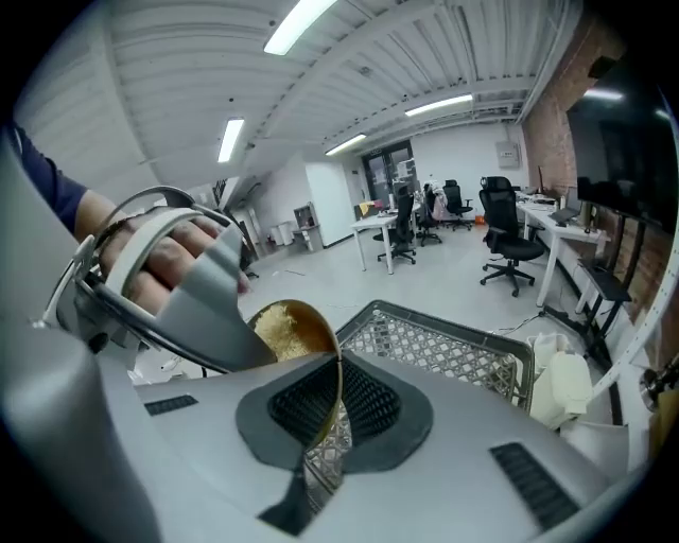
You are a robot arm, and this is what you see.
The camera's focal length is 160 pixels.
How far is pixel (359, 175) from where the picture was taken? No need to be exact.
478 cm

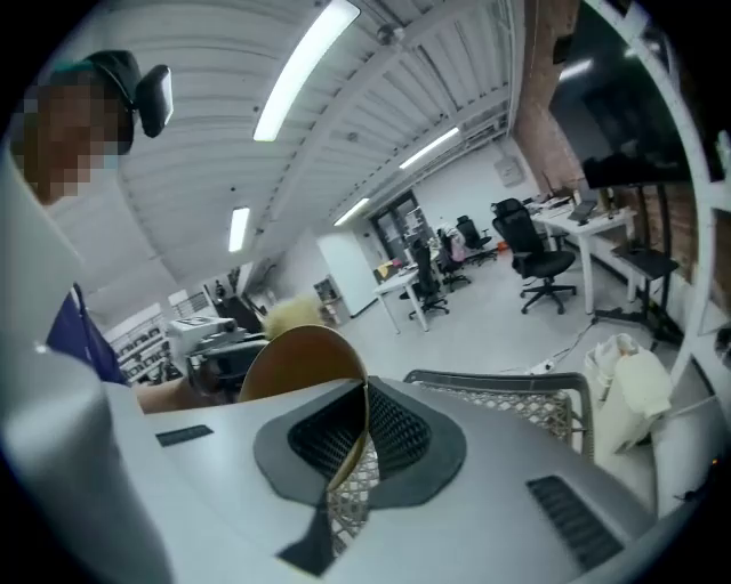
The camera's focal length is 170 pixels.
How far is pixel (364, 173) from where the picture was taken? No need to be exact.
309 cm

